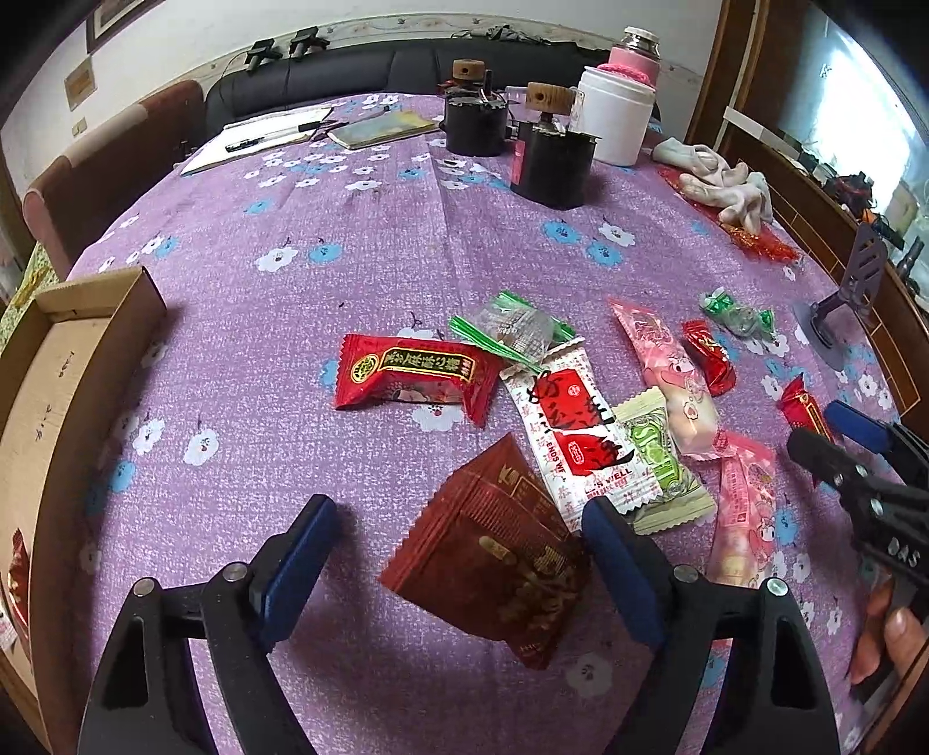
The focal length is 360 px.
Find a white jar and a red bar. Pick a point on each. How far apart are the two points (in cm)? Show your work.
White jar: at (616, 114), depth ~ 24.5 cm
Red bar: at (416, 378), depth ~ 12.9 cm
Offset in the image plane ~ 32.9 cm
Depth offset = 24.5 - 12.9 = 11.6 cm
Total distance = sqrt(offset in the image plane**2 + depth offset**2) = sqrt(32.9**2 + 11.6**2) = 34.9 cm
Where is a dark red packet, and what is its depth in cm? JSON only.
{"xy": [494, 558], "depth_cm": 8.6}
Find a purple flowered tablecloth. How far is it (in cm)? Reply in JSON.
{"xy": [291, 302], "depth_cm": 16.5}
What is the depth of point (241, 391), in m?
0.138
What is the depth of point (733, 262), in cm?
19.6
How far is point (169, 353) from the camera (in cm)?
14.6
